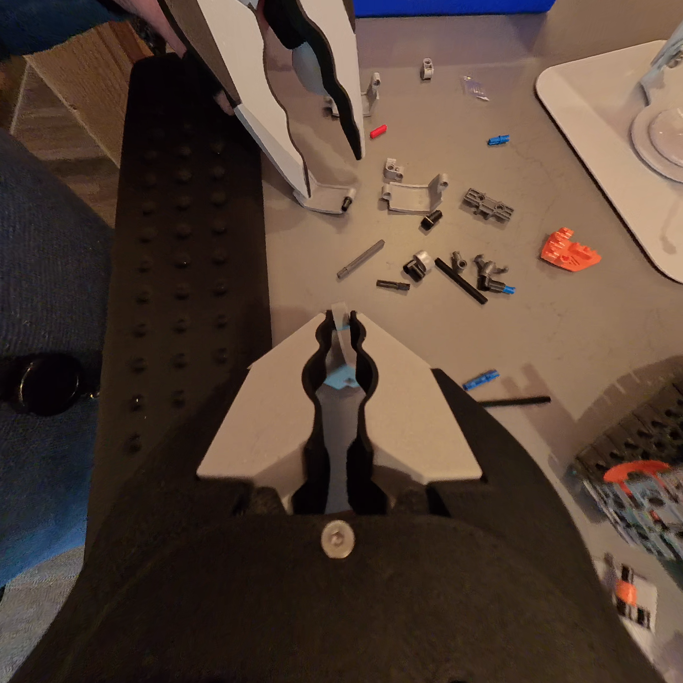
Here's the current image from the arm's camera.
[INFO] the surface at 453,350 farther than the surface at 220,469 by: 129 millimetres
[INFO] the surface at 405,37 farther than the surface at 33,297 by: 124 millimetres
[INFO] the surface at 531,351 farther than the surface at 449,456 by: 127 millimetres
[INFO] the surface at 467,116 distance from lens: 247 millimetres
